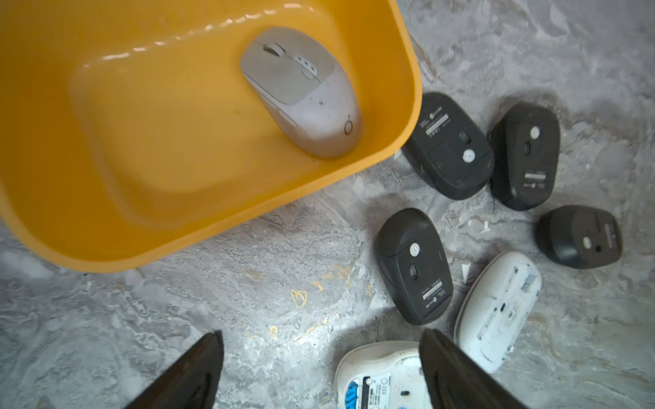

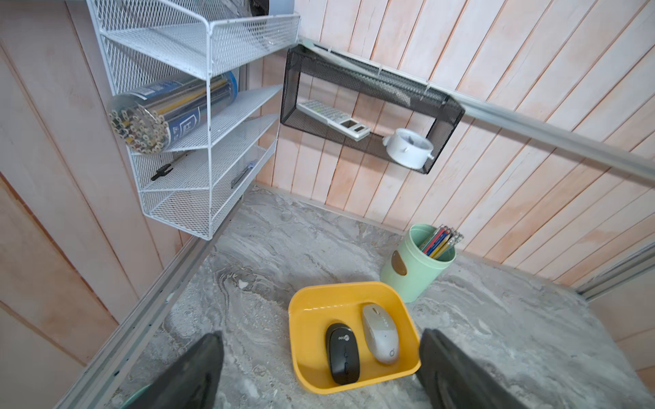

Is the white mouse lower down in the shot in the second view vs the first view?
yes

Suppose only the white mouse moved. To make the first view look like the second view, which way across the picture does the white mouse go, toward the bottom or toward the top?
toward the bottom

